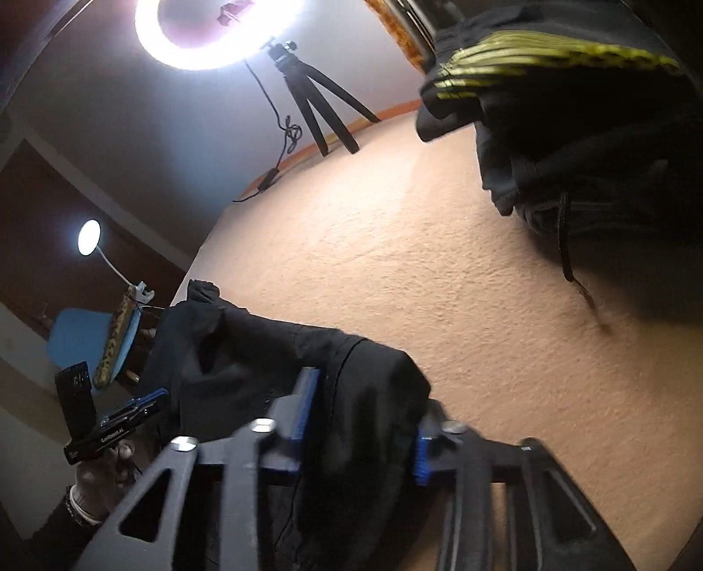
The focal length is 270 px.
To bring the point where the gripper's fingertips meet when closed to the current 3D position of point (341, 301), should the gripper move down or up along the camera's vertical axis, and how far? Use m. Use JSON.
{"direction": "up", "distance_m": 0.038}

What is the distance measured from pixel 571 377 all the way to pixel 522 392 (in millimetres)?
24

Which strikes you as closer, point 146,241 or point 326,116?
point 326,116

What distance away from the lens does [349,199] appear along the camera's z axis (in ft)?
0.891

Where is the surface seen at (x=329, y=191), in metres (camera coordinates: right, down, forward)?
(-0.029, -0.135, 0.310)

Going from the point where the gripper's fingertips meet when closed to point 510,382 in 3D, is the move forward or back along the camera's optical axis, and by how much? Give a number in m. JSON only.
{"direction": "back", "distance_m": 0.026}

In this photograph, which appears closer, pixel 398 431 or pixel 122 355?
pixel 398 431

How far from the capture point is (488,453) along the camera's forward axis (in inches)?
2.52

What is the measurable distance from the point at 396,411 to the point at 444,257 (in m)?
0.099

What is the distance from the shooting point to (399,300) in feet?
0.547

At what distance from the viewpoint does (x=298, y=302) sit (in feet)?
0.743

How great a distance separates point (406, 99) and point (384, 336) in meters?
0.423

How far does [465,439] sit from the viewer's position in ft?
0.235

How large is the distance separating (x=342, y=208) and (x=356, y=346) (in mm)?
181

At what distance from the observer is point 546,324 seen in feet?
0.341

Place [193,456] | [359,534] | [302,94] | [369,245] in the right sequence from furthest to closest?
[302,94], [369,245], [359,534], [193,456]

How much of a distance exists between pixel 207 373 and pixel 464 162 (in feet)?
0.974

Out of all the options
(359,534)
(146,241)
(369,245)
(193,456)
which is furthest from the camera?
(146,241)

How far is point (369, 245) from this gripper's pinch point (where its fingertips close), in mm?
117

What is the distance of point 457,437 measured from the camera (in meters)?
0.073

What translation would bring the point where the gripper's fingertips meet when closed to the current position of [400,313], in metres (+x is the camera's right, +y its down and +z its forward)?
(0.026, -0.031, 0.032)

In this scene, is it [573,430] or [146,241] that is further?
[146,241]

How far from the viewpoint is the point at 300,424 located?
0.267 ft

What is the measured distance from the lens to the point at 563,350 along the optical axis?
94 millimetres

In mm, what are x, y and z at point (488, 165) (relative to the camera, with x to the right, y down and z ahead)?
(72, -74, 121)

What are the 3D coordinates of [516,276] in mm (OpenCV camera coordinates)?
(85, -14, 125)

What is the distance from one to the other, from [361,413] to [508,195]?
0.127 metres
